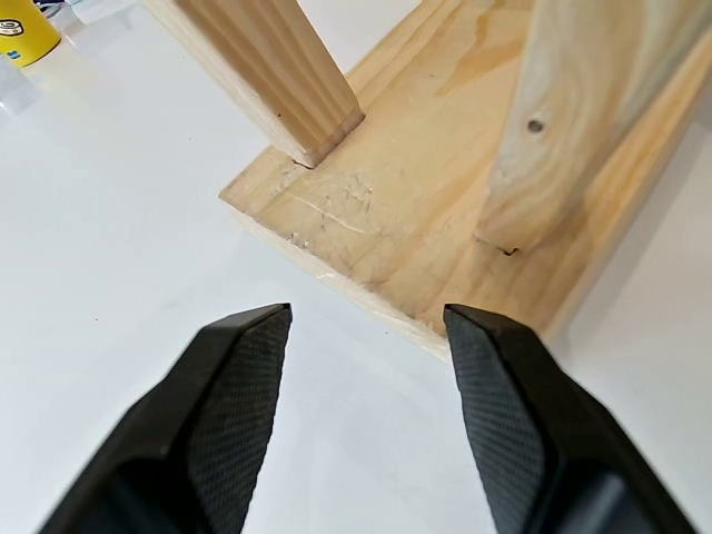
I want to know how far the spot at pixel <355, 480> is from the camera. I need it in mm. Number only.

111

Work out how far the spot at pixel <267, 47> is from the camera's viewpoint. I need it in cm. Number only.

13.1

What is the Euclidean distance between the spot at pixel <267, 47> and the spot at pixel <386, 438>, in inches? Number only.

6.0

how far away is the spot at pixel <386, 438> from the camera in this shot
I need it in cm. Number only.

11.6

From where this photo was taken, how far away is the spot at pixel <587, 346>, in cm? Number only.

11.8

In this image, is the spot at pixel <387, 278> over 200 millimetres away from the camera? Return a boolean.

false

